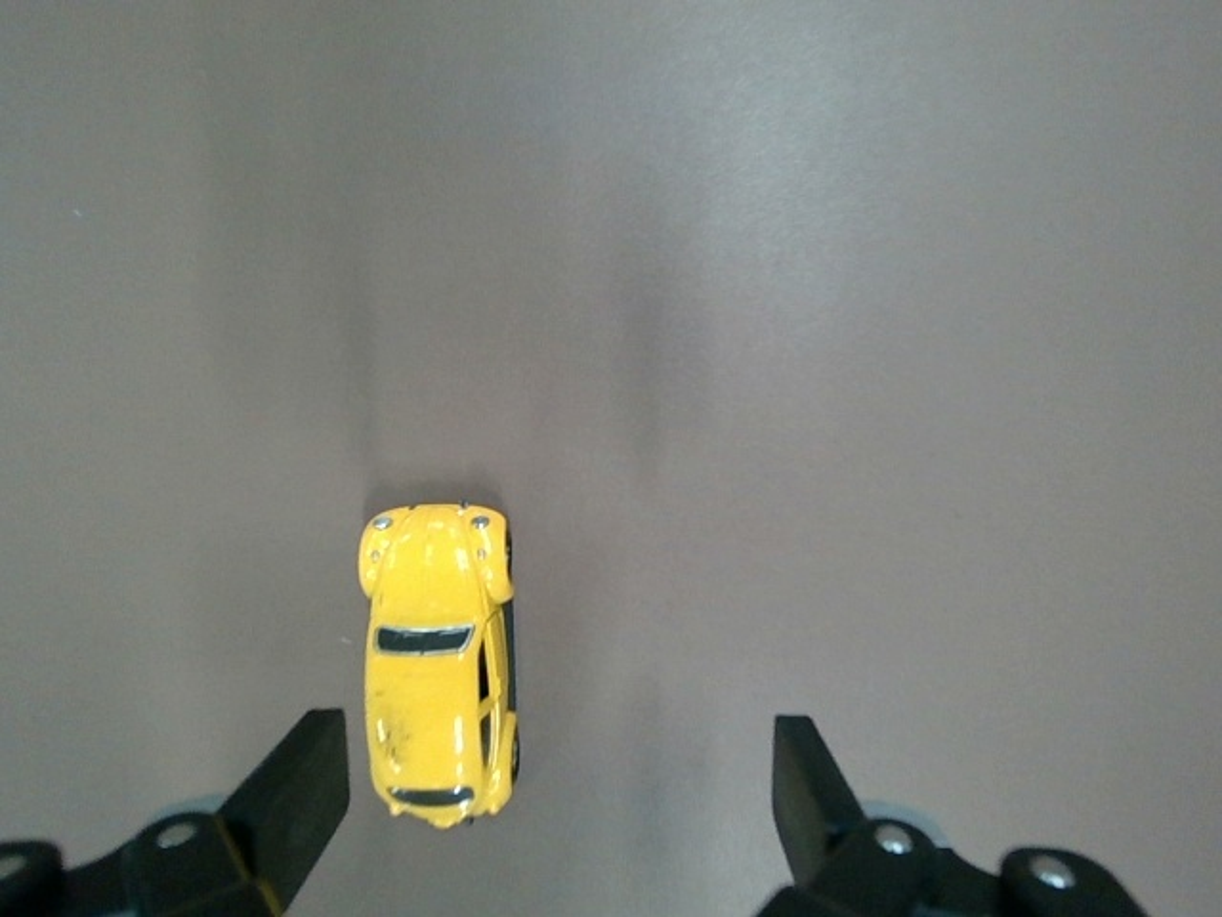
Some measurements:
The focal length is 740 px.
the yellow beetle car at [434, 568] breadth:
4.7 cm
